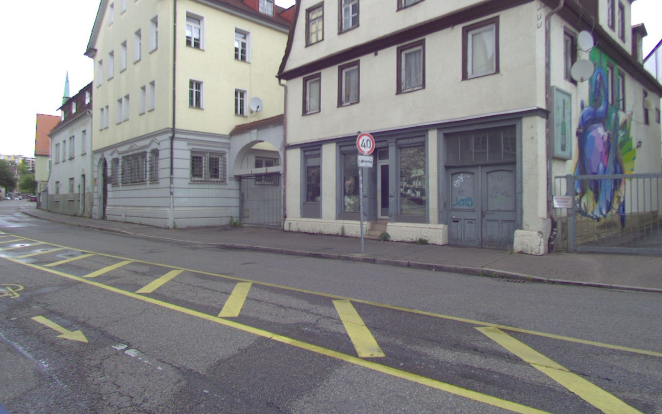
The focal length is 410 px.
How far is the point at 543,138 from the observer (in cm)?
1094

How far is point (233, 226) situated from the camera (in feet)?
66.5

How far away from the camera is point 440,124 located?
12.5 metres

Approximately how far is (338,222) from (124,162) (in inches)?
565

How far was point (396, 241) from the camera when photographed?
13.5 meters

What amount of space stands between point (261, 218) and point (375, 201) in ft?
30.1

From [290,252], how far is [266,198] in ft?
36.4

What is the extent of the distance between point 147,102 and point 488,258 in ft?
56.8

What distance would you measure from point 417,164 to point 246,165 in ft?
35.9

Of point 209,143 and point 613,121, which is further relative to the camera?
point 209,143

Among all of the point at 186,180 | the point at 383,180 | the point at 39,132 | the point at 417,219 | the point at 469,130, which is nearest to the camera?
the point at 469,130

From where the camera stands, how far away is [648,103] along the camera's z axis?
753 inches

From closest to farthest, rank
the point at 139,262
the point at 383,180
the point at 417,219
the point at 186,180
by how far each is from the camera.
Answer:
the point at 139,262 → the point at 417,219 → the point at 383,180 → the point at 186,180

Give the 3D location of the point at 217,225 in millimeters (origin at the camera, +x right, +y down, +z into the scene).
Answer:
(-5669, 886, 20249)

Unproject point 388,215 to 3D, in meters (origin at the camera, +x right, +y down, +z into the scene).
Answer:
(2.02, 0.26, 14.77)

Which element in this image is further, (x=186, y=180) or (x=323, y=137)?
(x=186, y=180)

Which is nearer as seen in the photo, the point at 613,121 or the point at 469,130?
the point at 469,130

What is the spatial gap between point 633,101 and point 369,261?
14.7 meters

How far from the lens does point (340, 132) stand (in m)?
15.3

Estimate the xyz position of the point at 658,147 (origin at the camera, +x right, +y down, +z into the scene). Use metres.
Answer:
(15.93, -2.84, 20.94)

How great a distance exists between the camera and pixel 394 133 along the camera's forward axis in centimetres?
1374

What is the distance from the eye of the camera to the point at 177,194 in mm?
18842

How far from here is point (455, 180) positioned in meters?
12.6
